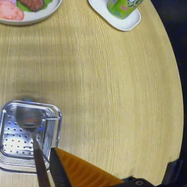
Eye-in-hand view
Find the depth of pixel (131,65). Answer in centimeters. 39.1cm
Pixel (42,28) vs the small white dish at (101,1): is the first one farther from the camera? no
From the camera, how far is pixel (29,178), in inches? 10.6in
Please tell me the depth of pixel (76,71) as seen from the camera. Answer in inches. 13.2in
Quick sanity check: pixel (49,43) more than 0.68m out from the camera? no
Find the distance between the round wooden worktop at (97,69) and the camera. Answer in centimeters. 35.4cm
